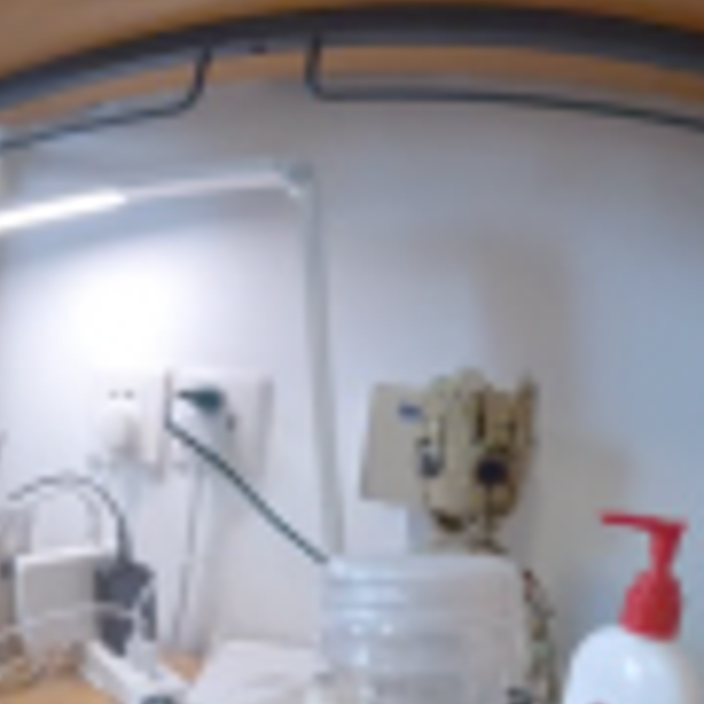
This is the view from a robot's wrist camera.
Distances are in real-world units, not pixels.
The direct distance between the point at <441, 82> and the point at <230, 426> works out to 338 mm.
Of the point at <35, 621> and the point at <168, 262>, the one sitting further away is the point at <168, 262>.
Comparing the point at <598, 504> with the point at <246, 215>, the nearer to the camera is the point at <598, 504>.
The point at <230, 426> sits 570 mm from the camera.
